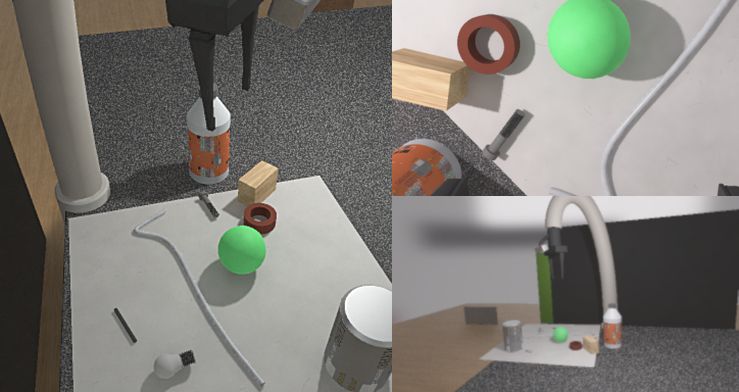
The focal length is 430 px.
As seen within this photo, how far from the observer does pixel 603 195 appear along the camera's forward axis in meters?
0.419

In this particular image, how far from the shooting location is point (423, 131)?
429 millimetres

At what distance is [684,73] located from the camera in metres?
0.376

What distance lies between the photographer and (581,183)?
0.419 meters

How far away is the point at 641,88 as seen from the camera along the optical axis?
0.385 m

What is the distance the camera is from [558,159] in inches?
16.35

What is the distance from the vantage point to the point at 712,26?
0.357 m

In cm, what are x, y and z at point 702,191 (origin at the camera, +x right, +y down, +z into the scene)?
(13.2, 9.0, 40.3)

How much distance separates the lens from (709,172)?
397 mm

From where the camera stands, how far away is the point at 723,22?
36.0 centimetres
